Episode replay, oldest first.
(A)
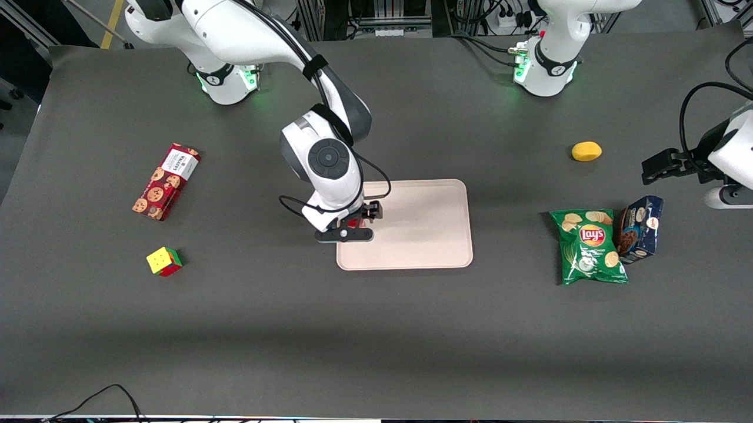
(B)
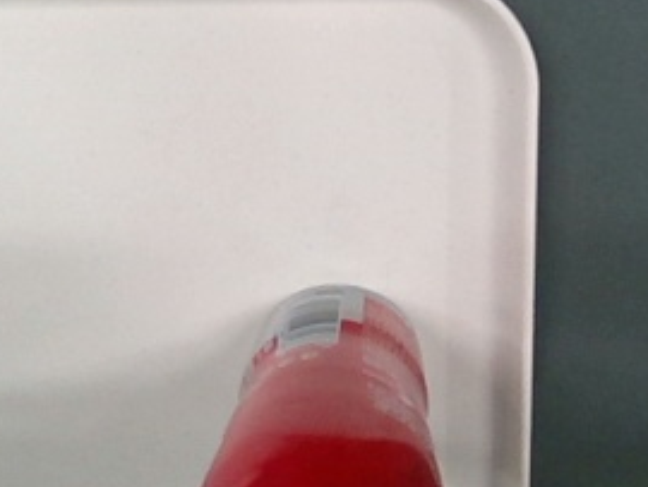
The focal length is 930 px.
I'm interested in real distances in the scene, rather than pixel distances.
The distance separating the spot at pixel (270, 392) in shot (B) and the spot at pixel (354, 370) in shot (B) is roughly two centimetres.
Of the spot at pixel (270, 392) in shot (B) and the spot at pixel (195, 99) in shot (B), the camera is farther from the spot at pixel (195, 99) in shot (B).
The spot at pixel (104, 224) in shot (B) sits twenty-eight centimetres from the camera.
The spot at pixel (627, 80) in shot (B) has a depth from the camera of twenty-seven centimetres.
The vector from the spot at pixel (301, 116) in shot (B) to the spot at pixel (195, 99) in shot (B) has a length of three centimetres.
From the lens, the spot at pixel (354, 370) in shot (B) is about twenty-one centimetres away.
